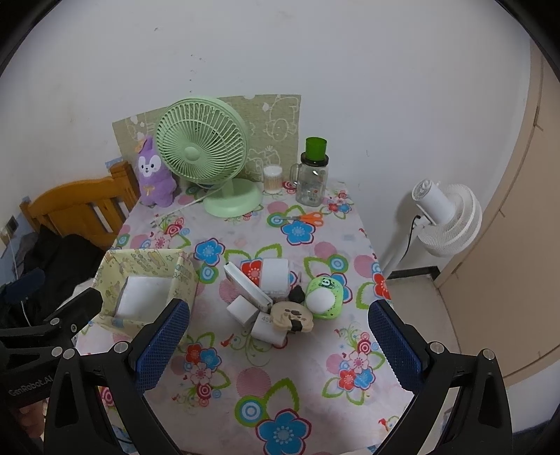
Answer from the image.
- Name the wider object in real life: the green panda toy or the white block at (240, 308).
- The green panda toy
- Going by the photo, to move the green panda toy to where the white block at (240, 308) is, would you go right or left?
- Left
